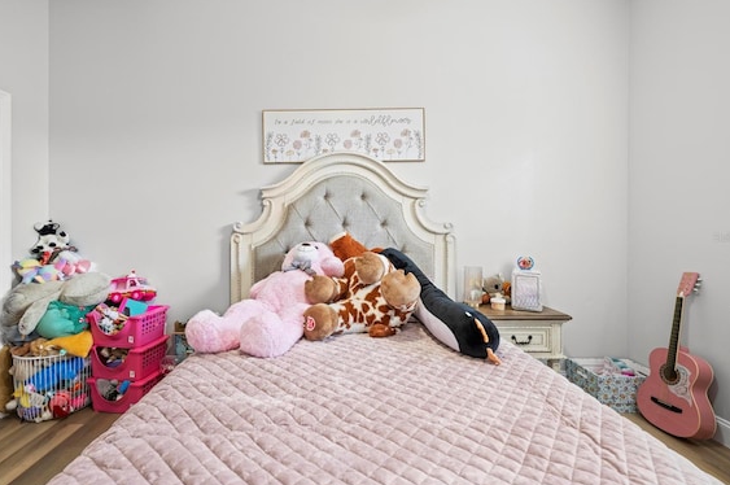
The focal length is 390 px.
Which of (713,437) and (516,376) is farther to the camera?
(713,437)

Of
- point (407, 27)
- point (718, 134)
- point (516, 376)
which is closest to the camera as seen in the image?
point (516, 376)

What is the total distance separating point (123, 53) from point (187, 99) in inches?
20.2

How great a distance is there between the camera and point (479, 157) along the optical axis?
2.64 meters

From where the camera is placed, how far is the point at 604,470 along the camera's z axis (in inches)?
32.4

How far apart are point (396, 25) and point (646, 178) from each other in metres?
1.86

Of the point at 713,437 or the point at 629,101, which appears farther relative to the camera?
the point at 629,101

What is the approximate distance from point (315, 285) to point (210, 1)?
2033 millimetres

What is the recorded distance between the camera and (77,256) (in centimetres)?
248

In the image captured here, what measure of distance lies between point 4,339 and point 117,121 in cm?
149

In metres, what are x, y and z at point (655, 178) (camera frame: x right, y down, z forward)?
(1.75, -0.39, 2.48)

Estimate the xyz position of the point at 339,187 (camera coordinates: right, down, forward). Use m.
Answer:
(-0.17, -0.35, 2.48)

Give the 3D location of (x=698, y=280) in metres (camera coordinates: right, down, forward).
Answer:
(1.78, 0.20, 2.21)

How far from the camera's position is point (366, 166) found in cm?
251

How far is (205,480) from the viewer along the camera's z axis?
76 centimetres

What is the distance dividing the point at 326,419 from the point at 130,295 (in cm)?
191

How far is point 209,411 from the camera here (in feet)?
3.47

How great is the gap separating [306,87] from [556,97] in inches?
65.0

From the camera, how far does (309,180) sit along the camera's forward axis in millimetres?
2495

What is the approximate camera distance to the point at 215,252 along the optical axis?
2563 millimetres

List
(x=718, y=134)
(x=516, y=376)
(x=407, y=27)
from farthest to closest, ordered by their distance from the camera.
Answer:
(x=407, y=27) > (x=718, y=134) > (x=516, y=376)

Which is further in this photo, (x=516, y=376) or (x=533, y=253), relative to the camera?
(x=533, y=253)

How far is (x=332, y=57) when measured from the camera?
101 inches
